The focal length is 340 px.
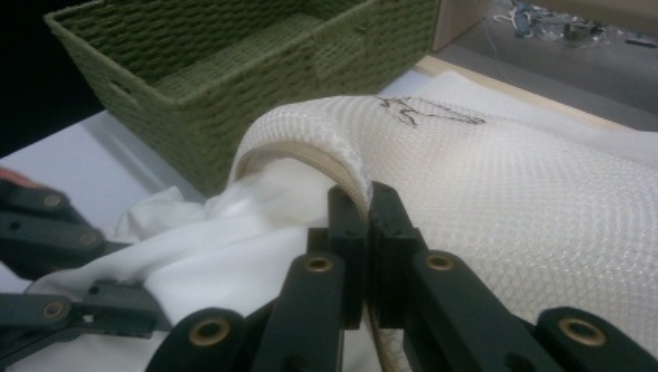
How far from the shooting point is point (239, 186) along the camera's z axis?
0.162m

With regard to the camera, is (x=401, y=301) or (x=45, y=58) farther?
(x=45, y=58)

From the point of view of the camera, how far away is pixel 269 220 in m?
0.145

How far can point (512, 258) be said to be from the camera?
14.2 centimetres

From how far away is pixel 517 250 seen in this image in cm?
14.4

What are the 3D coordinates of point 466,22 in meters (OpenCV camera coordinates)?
(0.767, -0.911, 1.867)

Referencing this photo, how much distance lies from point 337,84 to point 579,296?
297 mm

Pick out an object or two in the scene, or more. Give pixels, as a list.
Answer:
- smooth beige band (311,155)

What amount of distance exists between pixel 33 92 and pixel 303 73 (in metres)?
0.560

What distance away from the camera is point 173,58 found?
47.4cm

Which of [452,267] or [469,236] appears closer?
[452,267]

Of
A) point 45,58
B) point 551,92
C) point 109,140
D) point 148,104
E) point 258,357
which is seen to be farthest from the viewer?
point 551,92

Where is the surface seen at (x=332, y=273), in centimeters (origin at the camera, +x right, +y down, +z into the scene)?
(0.1, 1.8, 6.9)

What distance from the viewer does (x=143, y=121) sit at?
0.340m

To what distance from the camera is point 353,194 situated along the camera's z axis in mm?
102

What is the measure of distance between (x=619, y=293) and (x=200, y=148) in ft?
0.907

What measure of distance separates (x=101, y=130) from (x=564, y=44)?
2.249m

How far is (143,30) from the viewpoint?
1.410 ft
